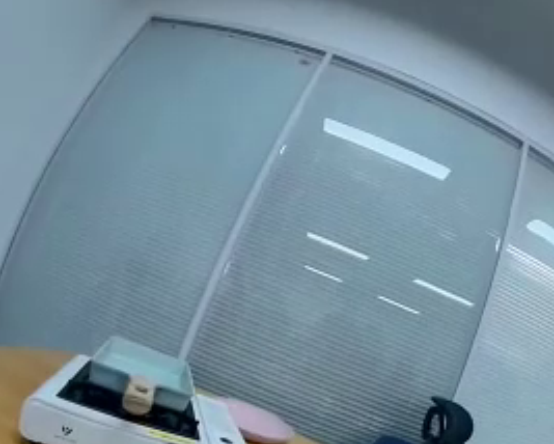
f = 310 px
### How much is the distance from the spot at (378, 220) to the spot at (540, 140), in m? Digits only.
1.13

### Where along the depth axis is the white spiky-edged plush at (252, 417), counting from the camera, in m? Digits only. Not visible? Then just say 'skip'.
skip

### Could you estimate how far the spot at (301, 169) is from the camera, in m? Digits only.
1.42

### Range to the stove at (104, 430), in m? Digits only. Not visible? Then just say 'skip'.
0.33

